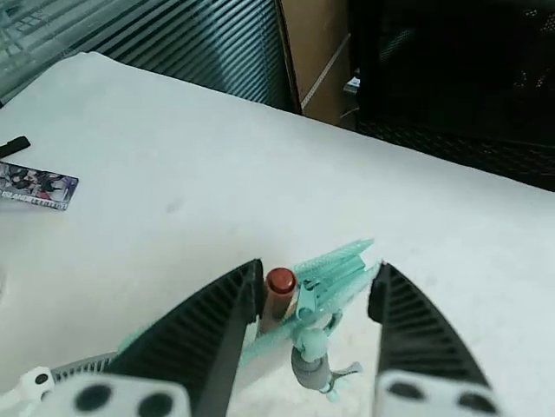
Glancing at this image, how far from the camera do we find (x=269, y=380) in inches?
13.70

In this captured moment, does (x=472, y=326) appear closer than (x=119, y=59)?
Yes

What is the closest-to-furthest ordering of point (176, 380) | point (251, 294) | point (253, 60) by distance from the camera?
point (176, 380) < point (251, 294) < point (253, 60)

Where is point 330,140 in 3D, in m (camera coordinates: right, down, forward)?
(0.061, -0.094, 0.534)

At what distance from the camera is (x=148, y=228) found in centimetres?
46.2

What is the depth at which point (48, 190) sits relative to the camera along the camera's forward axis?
49.2 centimetres

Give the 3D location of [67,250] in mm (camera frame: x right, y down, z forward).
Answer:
(-251, 48, 450)

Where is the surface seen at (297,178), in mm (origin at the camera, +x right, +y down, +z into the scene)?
(15, -38, 495)

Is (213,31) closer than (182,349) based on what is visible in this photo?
No

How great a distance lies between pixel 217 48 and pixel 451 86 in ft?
2.222

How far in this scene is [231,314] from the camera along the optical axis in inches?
4.09

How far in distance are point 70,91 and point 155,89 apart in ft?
0.474

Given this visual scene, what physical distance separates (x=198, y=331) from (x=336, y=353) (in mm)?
289

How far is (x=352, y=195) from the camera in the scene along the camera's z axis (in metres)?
0.472

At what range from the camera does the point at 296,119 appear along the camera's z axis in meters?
0.567

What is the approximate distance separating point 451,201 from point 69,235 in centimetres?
45.0

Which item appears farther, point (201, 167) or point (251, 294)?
point (201, 167)

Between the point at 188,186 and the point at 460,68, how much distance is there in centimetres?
43.4

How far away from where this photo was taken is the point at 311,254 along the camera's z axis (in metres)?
0.425

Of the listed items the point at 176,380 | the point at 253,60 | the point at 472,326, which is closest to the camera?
the point at 176,380

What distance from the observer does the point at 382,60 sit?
0.637 m

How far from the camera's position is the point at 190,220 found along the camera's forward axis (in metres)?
0.465

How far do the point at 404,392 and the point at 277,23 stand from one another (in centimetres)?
132.0
